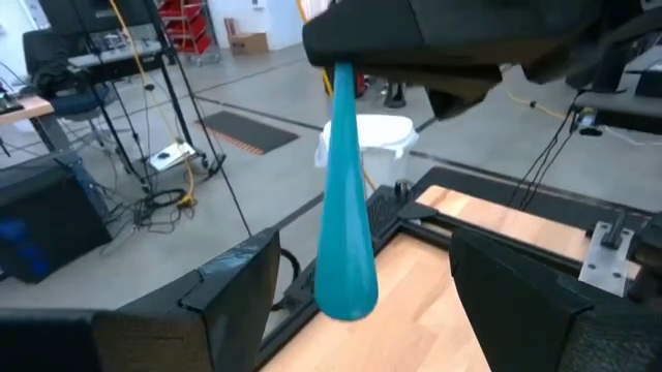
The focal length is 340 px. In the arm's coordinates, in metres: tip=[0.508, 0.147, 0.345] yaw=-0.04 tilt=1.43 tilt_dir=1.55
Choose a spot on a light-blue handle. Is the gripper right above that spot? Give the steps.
Light-blue handle: pixel (345, 273)
Where the gripper would land: (364, 247)
Error right in the picture: about -0.007 m
Error up in the picture: about -0.011 m
Picture right, in the arm's axes = (cos(yaw), sin(yaw)) = (cos(-0.04), sin(-0.04)) = (0.999, -0.040)
Picture up, in the arm's axes = (-sin(yaw), cos(yaw)) = (0.040, 0.999)
Move = error right * picture right + error up * picture up = -0.007 * (0.999, -0.040) + (-0.011) * (0.040, 0.999) = (-0.007, -0.011) m
Goal = tip + move = (0.508, 0.147) + (-0.007, -0.011) = (0.501, 0.136) m
Distance to move = sqrt((-0.007)^2 + (-0.011)^2) = 0.013 m
Lined up (within 0.02 m)? 0.013 < 0.02, so yes
